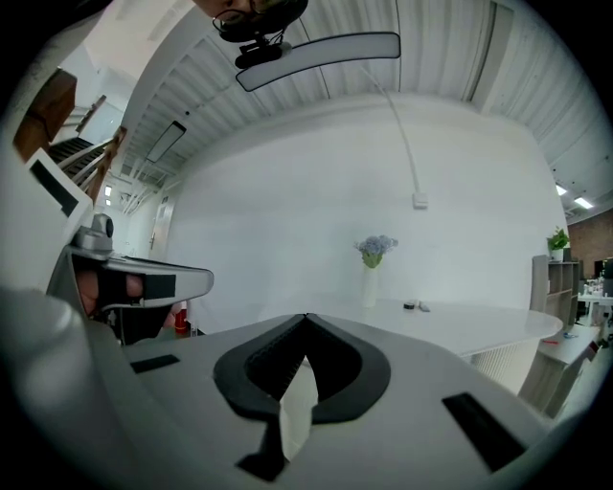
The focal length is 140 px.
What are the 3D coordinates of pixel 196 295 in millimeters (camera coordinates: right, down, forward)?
(-107, 52, 116)

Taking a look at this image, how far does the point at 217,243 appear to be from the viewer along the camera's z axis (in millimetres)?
1226

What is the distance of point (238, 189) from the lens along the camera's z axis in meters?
1.259

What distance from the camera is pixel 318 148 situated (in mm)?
1036

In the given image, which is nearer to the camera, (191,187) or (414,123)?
(414,123)

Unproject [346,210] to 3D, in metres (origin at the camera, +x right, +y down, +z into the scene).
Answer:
(0.250, -0.200, 0.877)

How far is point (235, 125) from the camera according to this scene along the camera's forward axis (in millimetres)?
1506

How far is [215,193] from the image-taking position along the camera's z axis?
138.8cm

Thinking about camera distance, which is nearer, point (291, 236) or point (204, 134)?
point (291, 236)

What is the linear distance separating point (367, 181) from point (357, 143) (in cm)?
35.9

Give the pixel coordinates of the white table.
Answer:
(461, 322)

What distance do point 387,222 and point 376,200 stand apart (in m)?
0.154

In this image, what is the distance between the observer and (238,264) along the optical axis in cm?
109.5

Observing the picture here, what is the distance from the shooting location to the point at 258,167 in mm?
1225

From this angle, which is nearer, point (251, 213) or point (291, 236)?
point (291, 236)

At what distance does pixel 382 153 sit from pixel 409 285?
0.884 m

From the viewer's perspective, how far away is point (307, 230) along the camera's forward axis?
0.940 metres

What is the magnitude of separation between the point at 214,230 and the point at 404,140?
5.969ft
